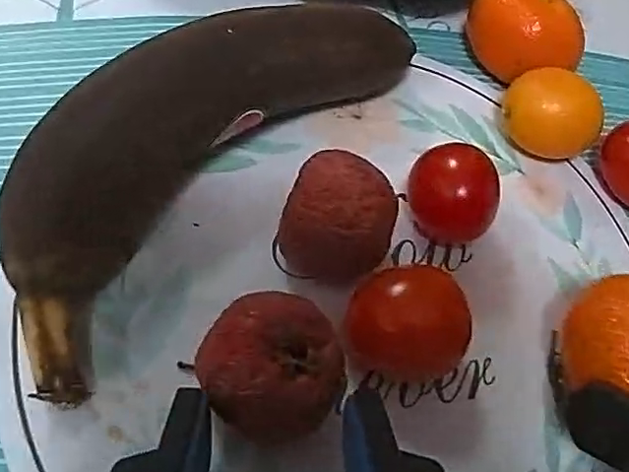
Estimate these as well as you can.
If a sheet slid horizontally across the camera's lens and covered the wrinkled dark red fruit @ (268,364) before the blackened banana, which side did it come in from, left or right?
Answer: Right.
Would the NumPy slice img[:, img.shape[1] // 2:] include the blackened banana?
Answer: No.
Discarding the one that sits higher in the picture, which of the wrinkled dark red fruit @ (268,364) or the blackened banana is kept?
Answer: The wrinkled dark red fruit.
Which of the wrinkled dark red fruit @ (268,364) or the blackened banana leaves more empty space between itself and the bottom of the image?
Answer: The blackened banana.
